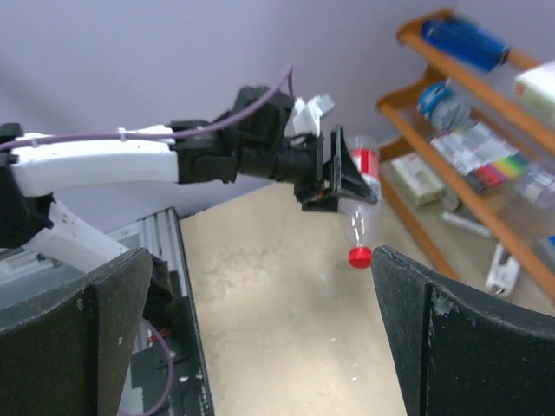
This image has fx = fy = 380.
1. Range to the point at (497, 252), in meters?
approximately 0.628 metres
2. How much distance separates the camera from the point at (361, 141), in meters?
approximately 0.609 metres
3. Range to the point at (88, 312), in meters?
approximately 0.094 metres
